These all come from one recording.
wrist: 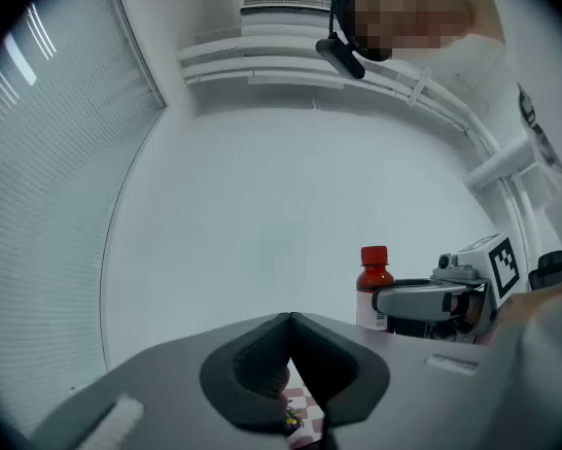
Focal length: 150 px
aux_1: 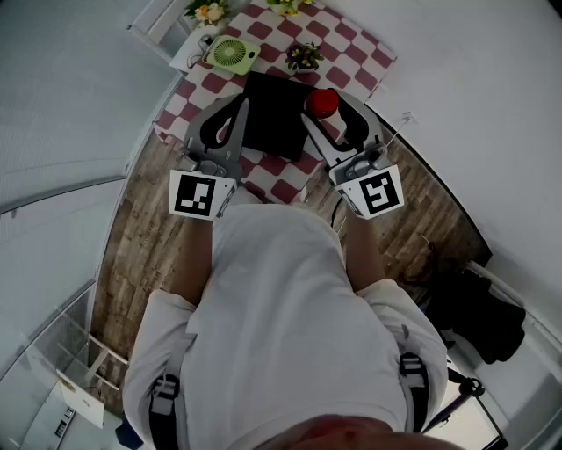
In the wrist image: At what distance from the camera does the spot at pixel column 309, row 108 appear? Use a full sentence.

Relative to the camera, the spot at pixel column 309, row 108 sits at a depth of 41.8 inches.

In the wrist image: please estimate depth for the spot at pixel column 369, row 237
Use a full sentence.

The z-distance from the camera to the spot at pixel column 369, row 237 is 29.2 inches.

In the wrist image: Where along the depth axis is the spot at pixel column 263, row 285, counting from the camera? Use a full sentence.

The camera is separated from the spot at pixel column 263, row 285 by 27.1 inches.

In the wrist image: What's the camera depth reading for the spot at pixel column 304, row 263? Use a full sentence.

The estimated depth of the spot at pixel column 304, row 263 from the camera is 28.0 inches.

